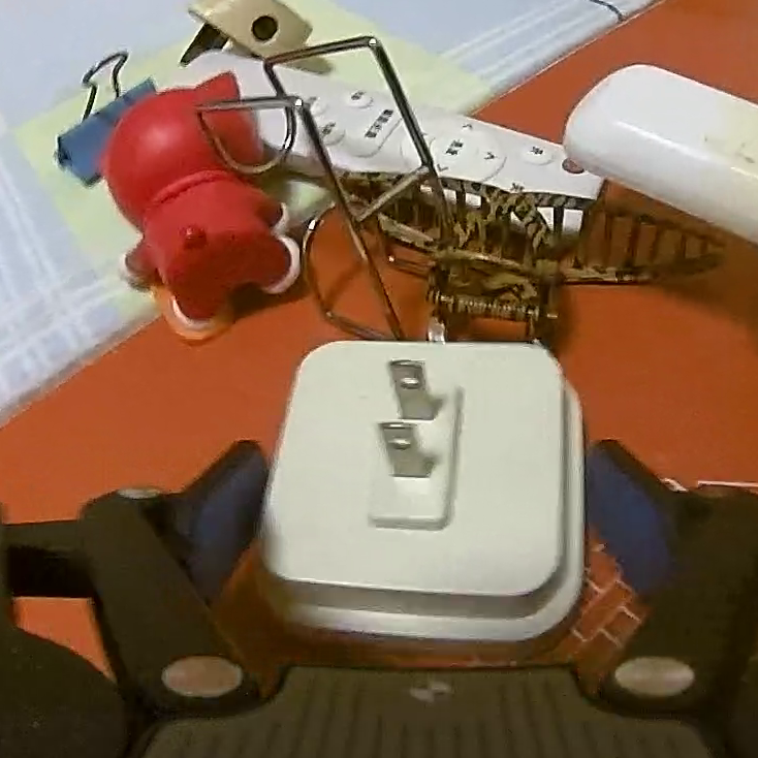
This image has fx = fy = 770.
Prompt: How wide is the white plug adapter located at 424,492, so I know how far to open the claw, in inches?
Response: Roughly 2.2in.

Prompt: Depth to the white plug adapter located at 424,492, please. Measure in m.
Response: Maybe 0.131m.

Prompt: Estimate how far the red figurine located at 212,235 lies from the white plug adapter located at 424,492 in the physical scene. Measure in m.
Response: ~0.090m

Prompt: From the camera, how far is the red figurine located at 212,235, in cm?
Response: That's 18.6cm.

